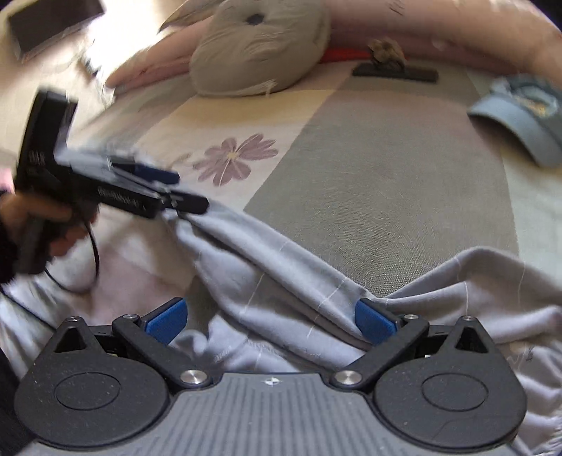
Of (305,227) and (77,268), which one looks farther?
(77,268)

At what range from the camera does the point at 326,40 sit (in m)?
0.396

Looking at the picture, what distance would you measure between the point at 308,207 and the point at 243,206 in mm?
64

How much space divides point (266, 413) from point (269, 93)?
0.475 metres

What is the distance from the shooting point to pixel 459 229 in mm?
169

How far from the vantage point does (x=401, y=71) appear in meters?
0.353

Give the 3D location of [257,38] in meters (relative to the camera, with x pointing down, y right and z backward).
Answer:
(-0.390, -0.032, -0.389)

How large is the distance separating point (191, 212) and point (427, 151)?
243mm

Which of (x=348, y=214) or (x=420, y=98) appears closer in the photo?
(x=348, y=214)

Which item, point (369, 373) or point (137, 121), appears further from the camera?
point (137, 121)

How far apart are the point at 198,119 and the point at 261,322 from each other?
15.84 inches

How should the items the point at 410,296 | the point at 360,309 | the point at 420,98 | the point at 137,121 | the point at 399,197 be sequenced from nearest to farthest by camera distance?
1. the point at 360,309
2. the point at 410,296
3. the point at 399,197
4. the point at 420,98
5. the point at 137,121

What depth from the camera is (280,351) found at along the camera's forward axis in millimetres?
148

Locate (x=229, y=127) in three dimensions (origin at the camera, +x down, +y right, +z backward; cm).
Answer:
(-17.5, -6.8, -37.0)

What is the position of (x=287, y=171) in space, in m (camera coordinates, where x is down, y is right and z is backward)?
(-0.072, 0.014, -0.263)

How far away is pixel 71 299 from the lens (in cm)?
22.8

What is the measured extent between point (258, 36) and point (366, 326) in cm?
51.9

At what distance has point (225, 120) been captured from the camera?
390mm

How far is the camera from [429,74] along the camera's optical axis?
33.2 cm

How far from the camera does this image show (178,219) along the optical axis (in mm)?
219

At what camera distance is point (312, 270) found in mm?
170

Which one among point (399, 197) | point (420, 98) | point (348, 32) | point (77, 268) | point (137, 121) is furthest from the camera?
point (137, 121)

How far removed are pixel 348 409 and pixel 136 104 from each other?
96.3 centimetres
